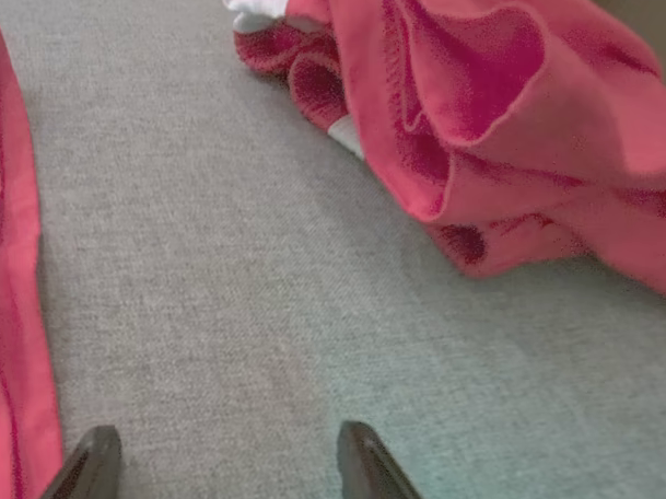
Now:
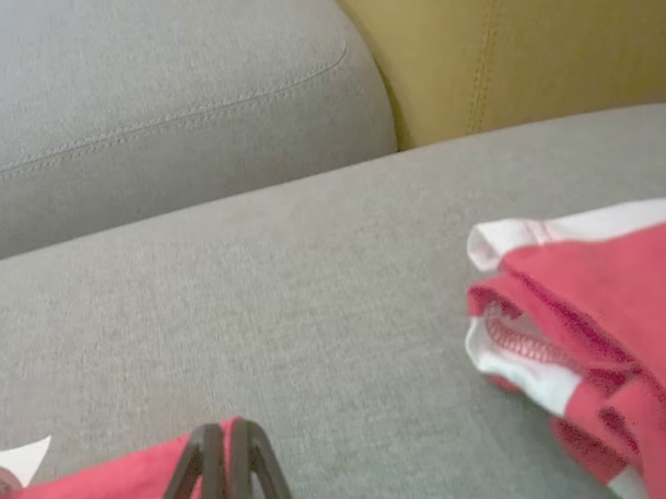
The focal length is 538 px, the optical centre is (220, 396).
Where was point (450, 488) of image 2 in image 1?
[196, 125]
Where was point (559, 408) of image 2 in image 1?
[282, 10]
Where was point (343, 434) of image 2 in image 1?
[106, 85]
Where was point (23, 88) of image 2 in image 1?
out of view
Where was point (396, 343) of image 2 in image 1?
[171, 43]
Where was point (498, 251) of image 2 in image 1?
out of view
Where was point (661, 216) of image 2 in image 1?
out of view
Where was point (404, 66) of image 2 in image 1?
out of view
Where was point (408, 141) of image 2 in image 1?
hidden
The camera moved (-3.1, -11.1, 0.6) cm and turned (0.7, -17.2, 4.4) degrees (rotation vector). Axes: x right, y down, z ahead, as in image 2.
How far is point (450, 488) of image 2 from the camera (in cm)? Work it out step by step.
In image 1: (196, 125)
Lens distortion: small
Corrected for the turn = (196, 125) rotated by (-0.7, 17.2, -4.4) degrees = (339, 123)
Shift in y = 123 - 488 = -365 px
Pixels from centre = 123 - 396 = -273 px
Depth = (focal length * move down - pixels from centre * move ahead) / shift = (538 * (-11.1) - (-273) * 0.6) / (-365) = (-5971.8 - (-163.8)) / (-365) = -5808 / (-365) = 15.9 cm
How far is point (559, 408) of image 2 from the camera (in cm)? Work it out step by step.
In image 1: (282, 10)
Lens distortion: small
Corrected for the turn = (282, 10) rotated by (-0.7, 17.2, -4.4) degrees = (422, -19)
Shift in y = -19 - 408 = -427 px
Pixels from centre = -19 - 396 = -415 px
Depth = (focal length * move down - pixels from centre * move ahead) / shift = (538 * (-11.1) - (-415) * 0.6) / (-427) = (-5971.8 - (-249)) / (-427) = -5722.8 / (-427) = 13.4 cm
